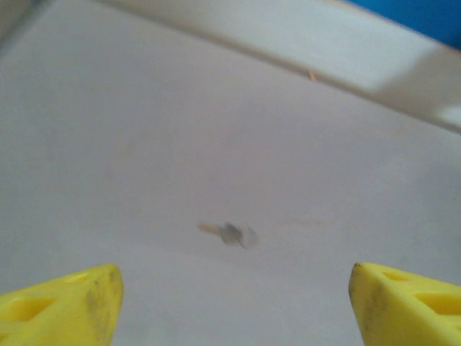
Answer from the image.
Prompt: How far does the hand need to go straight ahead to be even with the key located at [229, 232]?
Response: 0.203 metres

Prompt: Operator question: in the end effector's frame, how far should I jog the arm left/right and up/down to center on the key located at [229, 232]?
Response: left 0.005 metres and down 0.138 metres

